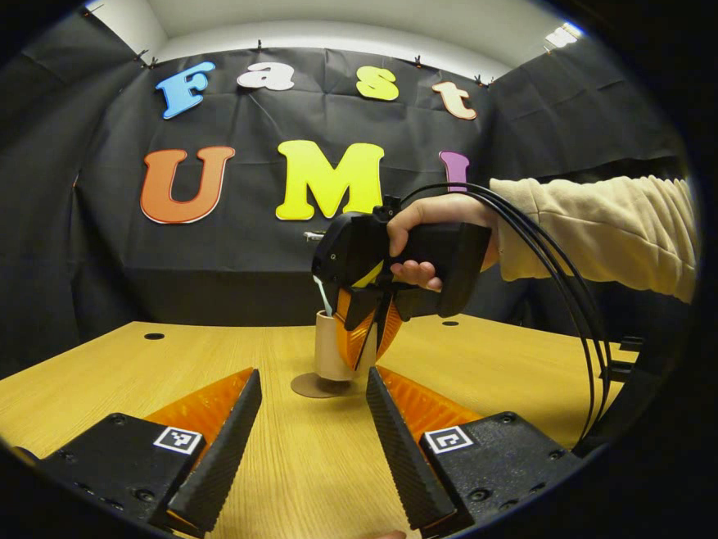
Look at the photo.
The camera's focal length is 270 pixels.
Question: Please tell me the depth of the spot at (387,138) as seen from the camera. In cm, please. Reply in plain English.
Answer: The spot at (387,138) sits 80.4 centimeters from the camera.

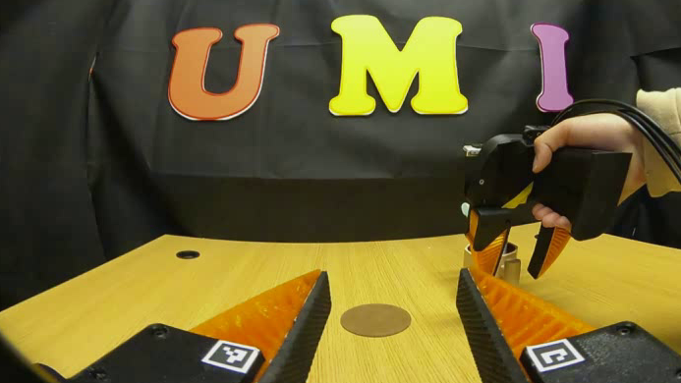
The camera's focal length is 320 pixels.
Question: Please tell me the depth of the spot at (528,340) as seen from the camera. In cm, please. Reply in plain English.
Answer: The spot at (528,340) sits 8.3 centimeters from the camera.

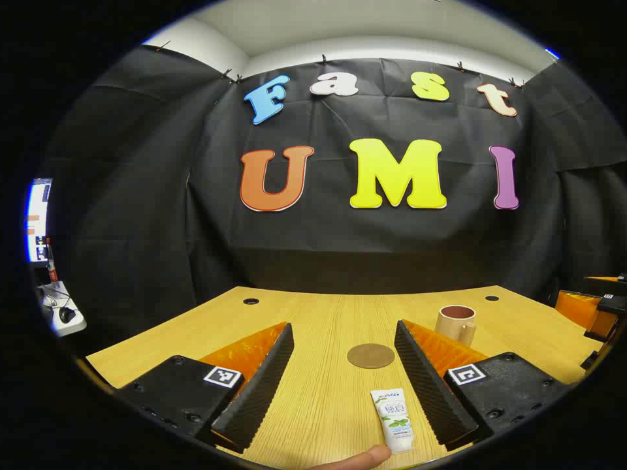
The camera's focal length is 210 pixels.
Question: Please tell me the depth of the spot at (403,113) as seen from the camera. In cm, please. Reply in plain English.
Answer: The spot at (403,113) sits 64.4 centimeters from the camera.

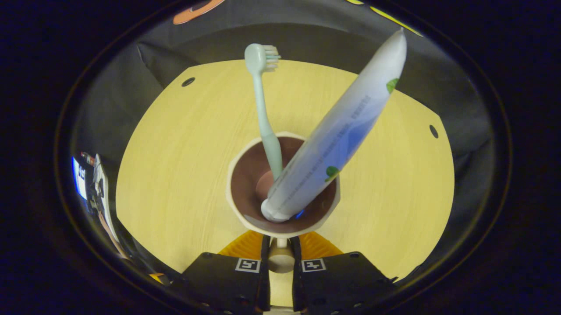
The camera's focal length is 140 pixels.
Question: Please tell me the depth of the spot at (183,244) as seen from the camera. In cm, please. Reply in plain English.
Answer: The spot at (183,244) sits 14.2 centimeters from the camera.

